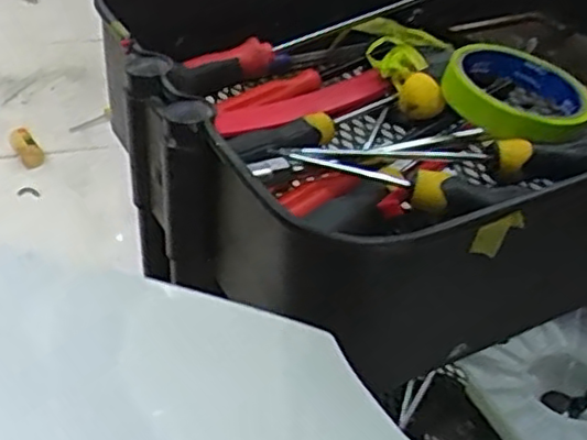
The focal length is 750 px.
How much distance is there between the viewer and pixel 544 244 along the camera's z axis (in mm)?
402

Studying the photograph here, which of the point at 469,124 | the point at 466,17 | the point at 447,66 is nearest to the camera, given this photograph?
the point at 469,124

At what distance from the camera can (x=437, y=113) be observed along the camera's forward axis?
0.46m

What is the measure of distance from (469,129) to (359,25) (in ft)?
0.55

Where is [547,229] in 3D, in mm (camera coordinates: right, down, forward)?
(129, 5, 386)

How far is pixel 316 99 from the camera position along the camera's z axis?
57.1 cm

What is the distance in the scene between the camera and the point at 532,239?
0.40m

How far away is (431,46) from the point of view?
0.54m

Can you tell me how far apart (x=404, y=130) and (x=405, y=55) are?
0.218 feet

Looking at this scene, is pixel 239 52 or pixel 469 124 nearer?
pixel 469 124

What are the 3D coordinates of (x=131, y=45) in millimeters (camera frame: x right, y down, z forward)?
(-86, -93, 397)

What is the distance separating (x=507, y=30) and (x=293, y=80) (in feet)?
0.69

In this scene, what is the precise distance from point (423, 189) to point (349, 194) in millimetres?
39

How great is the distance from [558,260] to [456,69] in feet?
0.44

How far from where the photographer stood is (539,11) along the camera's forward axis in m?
0.56

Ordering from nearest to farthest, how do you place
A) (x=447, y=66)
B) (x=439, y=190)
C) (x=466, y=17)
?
1. (x=439, y=190)
2. (x=447, y=66)
3. (x=466, y=17)

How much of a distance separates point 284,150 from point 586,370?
0.40m

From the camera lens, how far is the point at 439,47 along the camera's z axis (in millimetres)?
542

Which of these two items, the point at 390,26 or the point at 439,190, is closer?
the point at 439,190

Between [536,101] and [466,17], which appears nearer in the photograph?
[536,101]

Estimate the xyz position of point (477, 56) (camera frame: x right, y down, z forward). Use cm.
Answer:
(11.4, -10.2, 47.2)

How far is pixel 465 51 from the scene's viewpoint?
1.559 ft

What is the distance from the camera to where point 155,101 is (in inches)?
14.46
